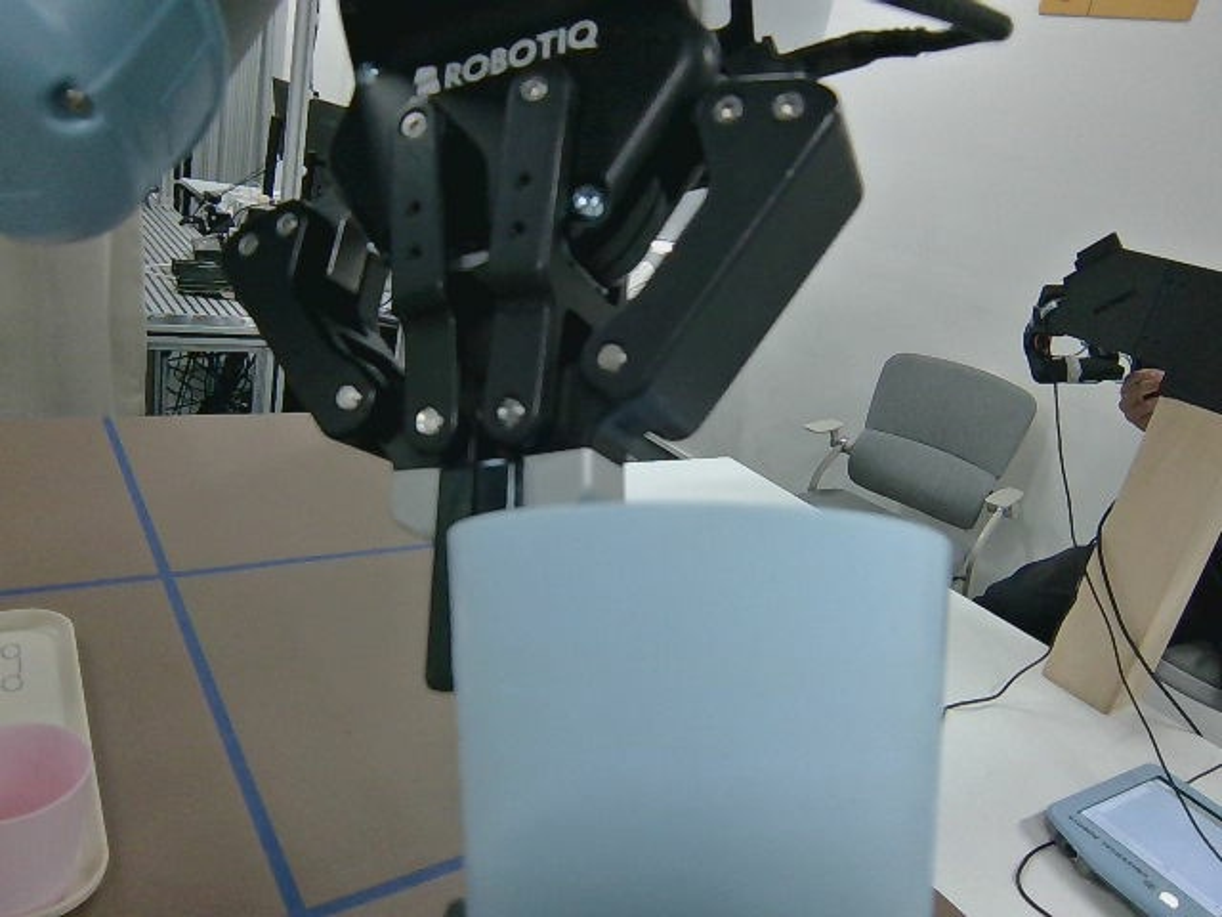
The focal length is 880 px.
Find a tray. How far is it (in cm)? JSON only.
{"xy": [41, 667], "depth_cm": 65.1}
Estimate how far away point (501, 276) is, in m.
0.16
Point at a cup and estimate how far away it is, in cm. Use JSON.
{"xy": [697, 688], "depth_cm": 11.1}
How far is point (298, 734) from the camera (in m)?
0.65
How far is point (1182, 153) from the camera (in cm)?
211.4
